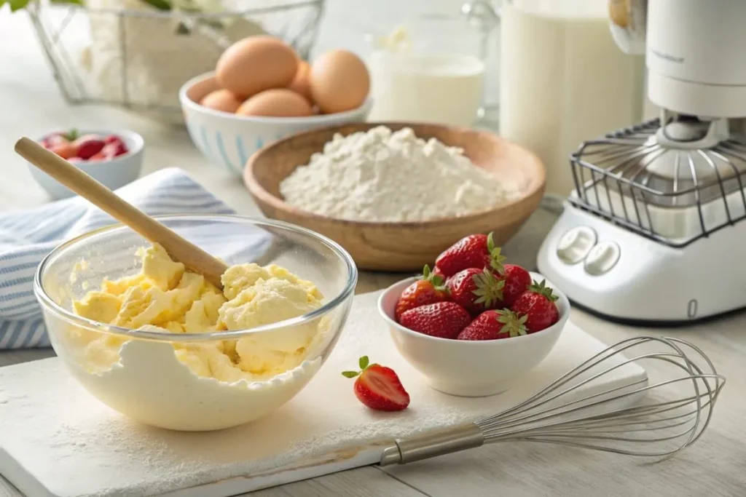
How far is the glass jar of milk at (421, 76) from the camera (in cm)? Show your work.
Endpoints: (369, 67), (486, 67)
Physical size ≈ 8.9 cm
Size in the image = 486 − 369 = 117 px
Focal length ≈ 1870 px
Depth = focal length × physical size / size in the image = 1870 × 8.9 / 117 = 142.2 cm
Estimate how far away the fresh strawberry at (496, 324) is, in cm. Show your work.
Endpoints: (457, 336), (527, 332)
Physical size ≈ 3.8 cm
Size in the image = √((527 − 457)² + (336 − 332)²) = 70 px
Depth = focal length × physical size / size in the image = 1870 × 3.8 / 70 = 101.5 cm
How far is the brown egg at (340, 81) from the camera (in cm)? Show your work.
Endpoints: (338, 49), (338, 112)
Physical size ≈ 4.6 cm
Size in the image = 112 − 49 = 63 px
Depth = focal length × physical size / size in the image = 1870 × 4.6 / 63 = 136.5 cm
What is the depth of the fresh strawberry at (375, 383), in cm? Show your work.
Endpoints: (361, 356), (396, 412)
Physical size ≈ 3.6 cm
Size in the image = √((396 − 361)² + (412 − 356)²) = 66 px
Depth = focal length × physical size / size in the image = 1870 × 3.6 / 66 = 102.0 cm
